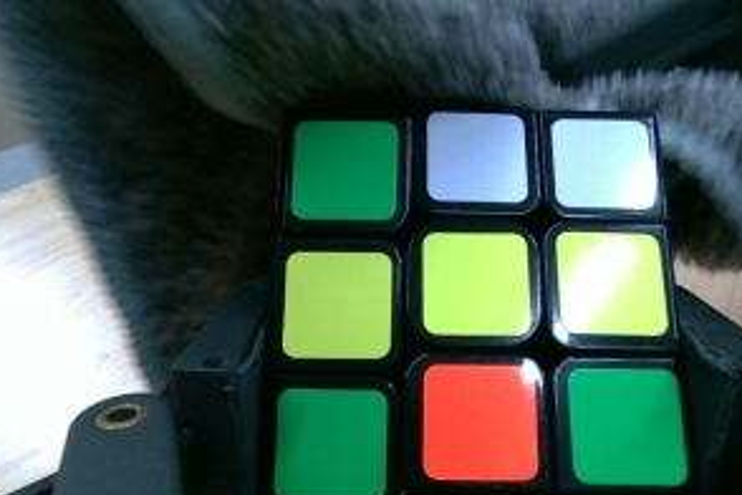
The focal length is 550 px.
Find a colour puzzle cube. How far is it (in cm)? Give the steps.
Position in the image: (470, 327)
Opposite edges: (268, 314), (675, 314)
Apparent size = 675 - 268 = 407 px
True size ≈ 6.5 cm
Depth = focal length · true size / apparent size = 550 · 6.5 / 407 = 8.8 cm
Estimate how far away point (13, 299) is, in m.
0.32
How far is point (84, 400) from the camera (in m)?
0.25
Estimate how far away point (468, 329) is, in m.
0.09
